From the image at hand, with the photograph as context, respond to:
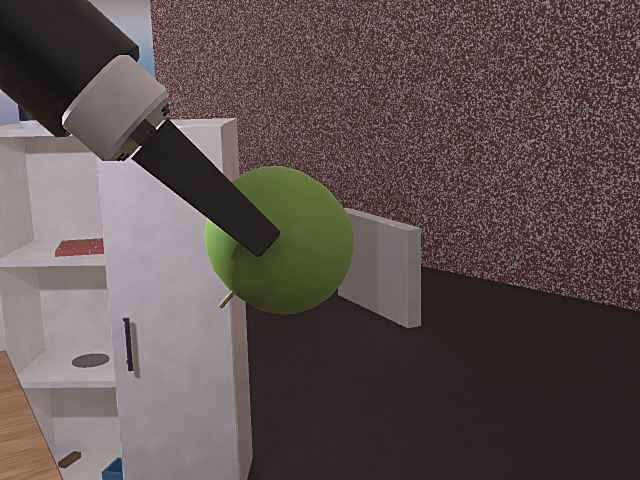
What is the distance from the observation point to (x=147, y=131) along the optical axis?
13.05 inches

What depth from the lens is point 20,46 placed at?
13.94 inches

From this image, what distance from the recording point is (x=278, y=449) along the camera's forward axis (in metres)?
2.24

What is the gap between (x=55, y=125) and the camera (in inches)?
14.61

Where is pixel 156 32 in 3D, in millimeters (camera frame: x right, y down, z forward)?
(-1163, -1476, 5726)

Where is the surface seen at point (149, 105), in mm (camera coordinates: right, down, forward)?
(-71, -56, 333)

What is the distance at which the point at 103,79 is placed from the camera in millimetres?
328

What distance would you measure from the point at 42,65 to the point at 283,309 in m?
0.16

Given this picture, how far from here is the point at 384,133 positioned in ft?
14.04

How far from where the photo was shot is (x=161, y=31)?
18.625 feet

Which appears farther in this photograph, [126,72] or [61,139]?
[61,139]

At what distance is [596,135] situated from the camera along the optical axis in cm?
339.6

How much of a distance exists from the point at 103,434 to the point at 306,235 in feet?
6.52

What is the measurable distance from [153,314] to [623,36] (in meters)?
2.37

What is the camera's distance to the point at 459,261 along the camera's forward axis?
159.28 inches

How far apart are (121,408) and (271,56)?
11.147ft

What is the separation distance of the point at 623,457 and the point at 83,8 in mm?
2111

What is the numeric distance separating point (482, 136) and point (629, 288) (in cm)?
97.5

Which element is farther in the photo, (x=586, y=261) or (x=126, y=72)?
(x=586, y=261)

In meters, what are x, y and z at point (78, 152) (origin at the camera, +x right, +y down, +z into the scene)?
(-0.612, -0.222, 2.038)

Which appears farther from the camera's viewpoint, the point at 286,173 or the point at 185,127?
the point at 185,127

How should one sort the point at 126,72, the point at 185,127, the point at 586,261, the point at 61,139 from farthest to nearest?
1. the point at 586,261
2. the point at 61,139
3. the point at 185,127
4. the point at 126,72

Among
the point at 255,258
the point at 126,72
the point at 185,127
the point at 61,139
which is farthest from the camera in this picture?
the point at 61,139
